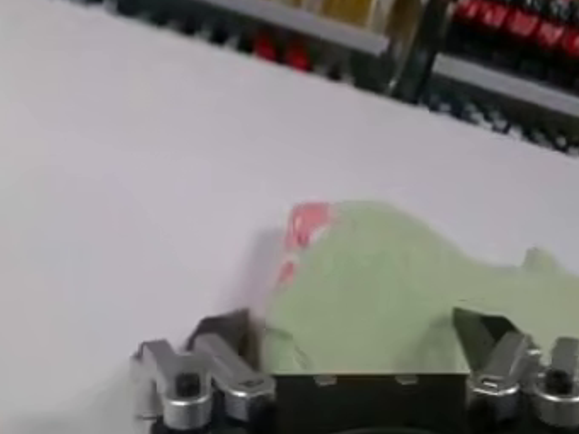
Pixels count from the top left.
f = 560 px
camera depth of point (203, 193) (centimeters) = 32.1
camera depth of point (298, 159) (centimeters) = 39.1
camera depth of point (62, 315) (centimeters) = 22.1
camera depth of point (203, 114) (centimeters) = 40.9
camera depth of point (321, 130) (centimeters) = 44.7
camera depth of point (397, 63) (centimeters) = 116.7
